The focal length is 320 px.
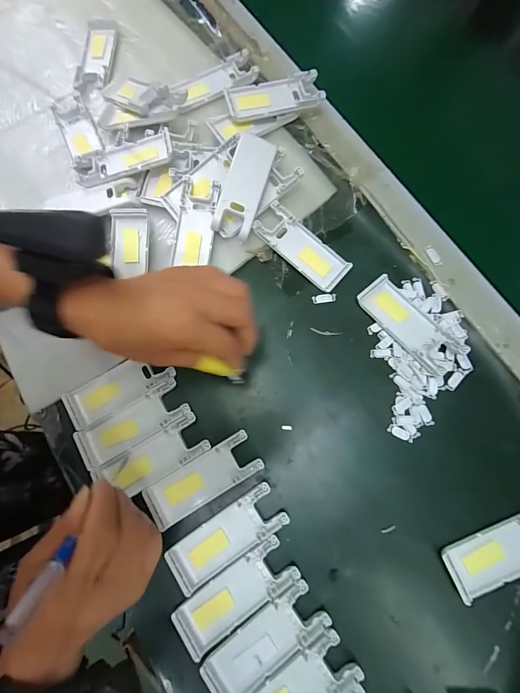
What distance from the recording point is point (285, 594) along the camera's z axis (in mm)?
270

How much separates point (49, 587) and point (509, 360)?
394 mm

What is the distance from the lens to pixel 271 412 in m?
0.314

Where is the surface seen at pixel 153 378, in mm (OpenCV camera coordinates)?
(-104, 32, 315)

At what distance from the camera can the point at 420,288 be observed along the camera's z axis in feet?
1.066

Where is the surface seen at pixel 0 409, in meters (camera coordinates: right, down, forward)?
(-0.818, 0.198, 1.018)

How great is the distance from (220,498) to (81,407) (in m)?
0.159

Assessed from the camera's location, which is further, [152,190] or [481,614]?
[152,190]

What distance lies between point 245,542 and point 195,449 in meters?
0.091

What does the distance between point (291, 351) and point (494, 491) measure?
0.713 ft

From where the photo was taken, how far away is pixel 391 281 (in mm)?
326

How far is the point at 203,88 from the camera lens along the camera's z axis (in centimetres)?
36.9

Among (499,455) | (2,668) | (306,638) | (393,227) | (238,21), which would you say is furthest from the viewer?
(238,21)

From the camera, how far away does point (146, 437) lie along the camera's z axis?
306mm

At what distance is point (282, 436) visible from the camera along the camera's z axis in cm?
30.7

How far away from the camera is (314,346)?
32.4 centimetres

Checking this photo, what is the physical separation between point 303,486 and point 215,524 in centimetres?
8.5

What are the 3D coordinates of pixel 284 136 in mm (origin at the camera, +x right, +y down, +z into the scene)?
(27, -236, 362)

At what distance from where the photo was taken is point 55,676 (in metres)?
0.216

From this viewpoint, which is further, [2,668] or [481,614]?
[481,614]

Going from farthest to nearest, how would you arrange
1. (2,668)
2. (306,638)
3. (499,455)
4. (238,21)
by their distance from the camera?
1. (238,21)
2. (499,455)
3. (306,638)
4. (2,668)

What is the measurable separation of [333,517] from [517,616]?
0.164m
